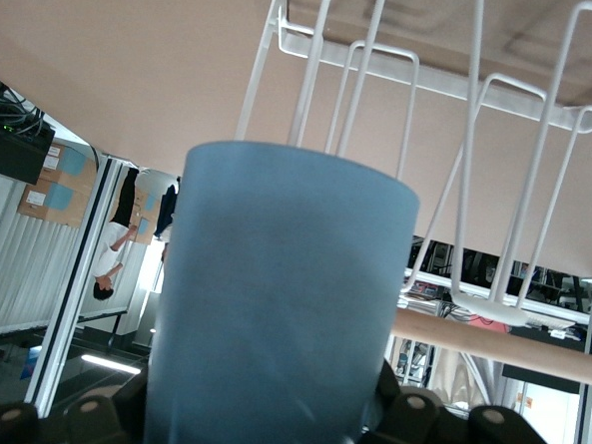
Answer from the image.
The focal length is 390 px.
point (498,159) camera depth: 387 mm.
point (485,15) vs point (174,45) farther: Point (174,45).
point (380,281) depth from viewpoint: 106 mm.
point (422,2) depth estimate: 215 mm.
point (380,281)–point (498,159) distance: 343 mm.
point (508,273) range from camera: 152 mm.
